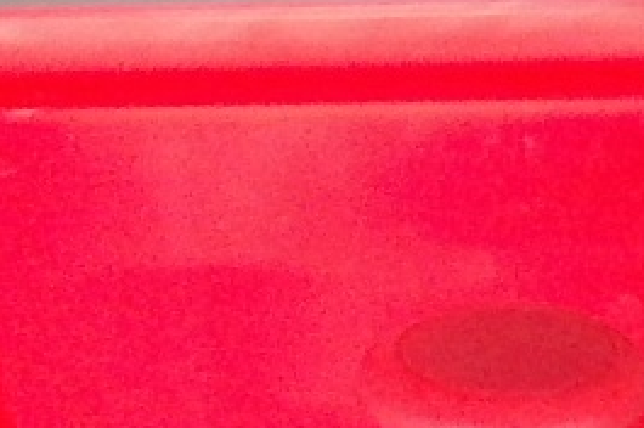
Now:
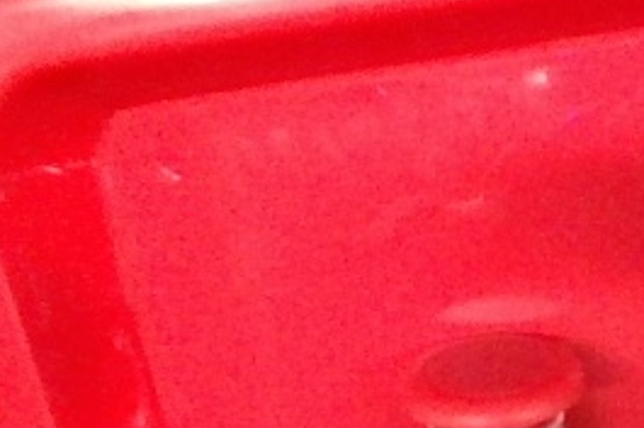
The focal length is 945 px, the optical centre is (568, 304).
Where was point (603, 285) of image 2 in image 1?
[390, 310]
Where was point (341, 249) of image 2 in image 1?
[164, 256]
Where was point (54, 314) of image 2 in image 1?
out of view
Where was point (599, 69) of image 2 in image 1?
[392, 129]
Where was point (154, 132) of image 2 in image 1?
[3, 140]
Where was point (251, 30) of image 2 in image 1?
[79, 74]
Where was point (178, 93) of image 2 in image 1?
[24, 111]
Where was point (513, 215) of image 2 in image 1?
[315, 243]
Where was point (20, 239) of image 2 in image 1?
out of view
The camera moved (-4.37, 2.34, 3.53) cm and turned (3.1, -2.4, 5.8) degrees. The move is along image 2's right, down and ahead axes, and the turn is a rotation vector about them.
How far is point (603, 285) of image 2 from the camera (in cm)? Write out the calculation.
In image 1: (390, 310)
Lens distortion: small
Without the rotation = (390, 310) rotated by (-3.1, 2.4, -5.8) degrees = (434, 377)
Shift in x = 434 - 603 = -169 px
Pixels from centre = 434 - 568 = -134 px
Depth = (focal length · move right - pixels from centre · move ahead) / shift = (945 · (-4.37) - (-134) · 3.53) / (-169) = (-4129.65 - (-473.02)) / (-169) = -3656.63 / (-169) = 21.6 cm
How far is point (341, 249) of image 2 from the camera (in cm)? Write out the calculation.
In image 1: (164, 256)
Lens distortion: small
Without the rotation = (164, 256) rotated by (-3.1, 2.4, -5.8) degrees = (210, 346)
Shift in x = 210 - 341 = -131 px
Pixels from centre = 210 - 568 = -358 px
Depth = (focal length · move right - pixels from centre · move ahead) / shift = (945 · (-4.37) - (-358) · 3.53) / (-131) = (-4129.65 - (-1263.74)) / (-131) = -2865.91 / (-131) = 21.9 cm
